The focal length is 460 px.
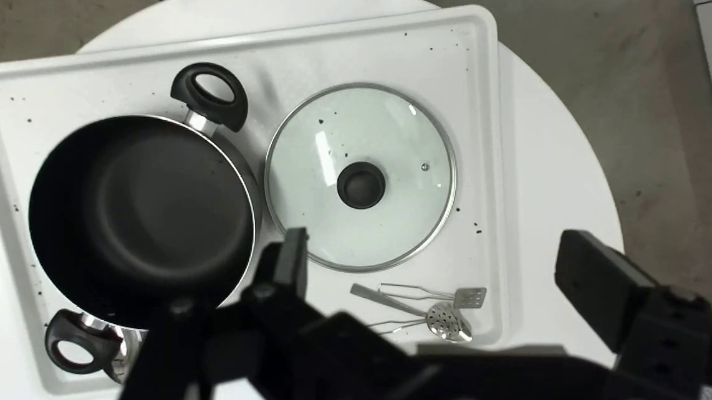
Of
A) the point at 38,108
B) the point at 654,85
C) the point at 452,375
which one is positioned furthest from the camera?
the point at 654,85

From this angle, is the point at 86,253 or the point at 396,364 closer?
the point at 396,364

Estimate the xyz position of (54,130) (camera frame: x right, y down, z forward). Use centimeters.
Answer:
(-38.4, -8.9, 57.2)

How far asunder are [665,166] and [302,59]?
48.53 inches

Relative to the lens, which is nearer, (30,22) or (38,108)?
(38,108)

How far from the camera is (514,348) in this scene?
2.055ft

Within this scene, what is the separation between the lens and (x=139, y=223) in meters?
0.61

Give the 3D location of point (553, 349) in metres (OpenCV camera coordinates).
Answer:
(0.266, 0.202, 0.628)

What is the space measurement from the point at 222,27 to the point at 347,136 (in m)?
0.20

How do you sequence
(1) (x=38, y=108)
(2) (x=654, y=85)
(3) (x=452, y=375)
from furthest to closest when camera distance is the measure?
(2) (x=654, y=85), (1) (x=38, y=108), (3) (x=452, y=375)

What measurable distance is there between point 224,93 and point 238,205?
6.17 inches

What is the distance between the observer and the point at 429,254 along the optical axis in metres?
0.62

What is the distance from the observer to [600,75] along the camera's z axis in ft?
4.18

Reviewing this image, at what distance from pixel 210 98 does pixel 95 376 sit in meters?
0.45

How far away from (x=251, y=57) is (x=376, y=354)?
529 millimetres

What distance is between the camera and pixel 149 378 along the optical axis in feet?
0.28

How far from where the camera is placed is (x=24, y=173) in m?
0.58

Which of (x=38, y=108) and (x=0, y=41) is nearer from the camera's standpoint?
(x=38, y=108)

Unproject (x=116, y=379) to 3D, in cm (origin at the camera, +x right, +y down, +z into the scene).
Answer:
(-32.6, 24.5, 61.8)

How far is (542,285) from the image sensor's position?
609 millimetres

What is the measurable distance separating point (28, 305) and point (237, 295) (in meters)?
0.29

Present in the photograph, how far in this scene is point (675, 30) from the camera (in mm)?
1255

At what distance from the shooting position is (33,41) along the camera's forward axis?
4.260 ft
